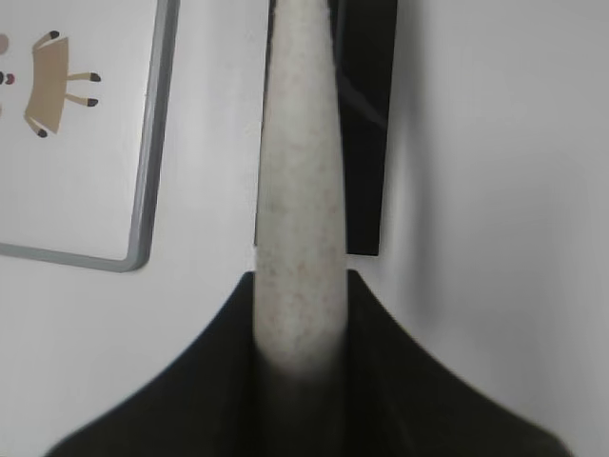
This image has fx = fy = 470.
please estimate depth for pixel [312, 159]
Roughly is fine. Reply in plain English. Along the camera's viewing axis, pixel [312, 159] is 0.09 metres out.
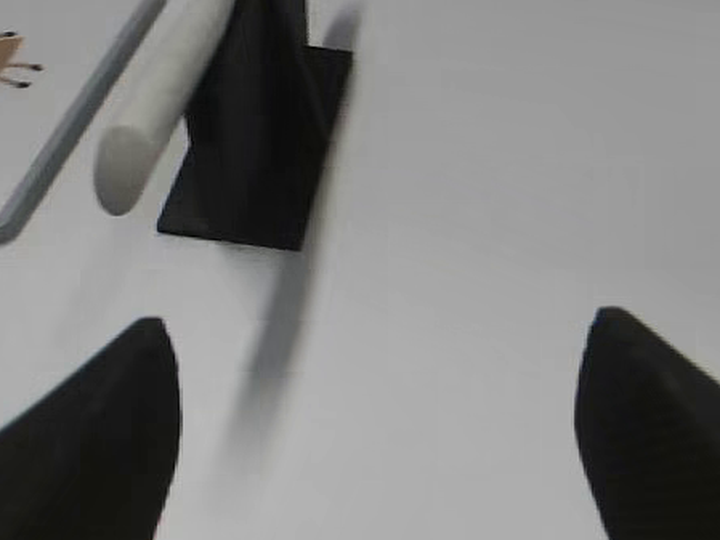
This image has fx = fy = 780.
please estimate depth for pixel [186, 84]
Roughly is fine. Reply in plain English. Along the camera's viewing axis, pixel [186, 84] is 0.29 metres out.
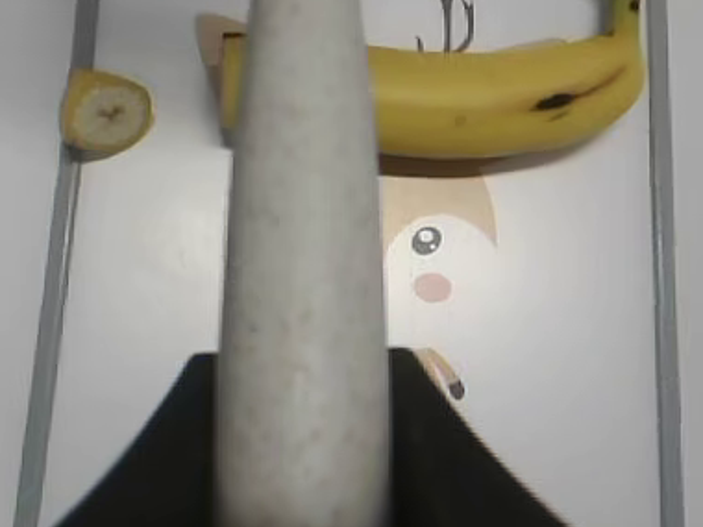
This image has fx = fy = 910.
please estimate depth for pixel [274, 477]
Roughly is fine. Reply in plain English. Along the camera's viewing axis, pixel [274, 477] is 0.09 metres out.
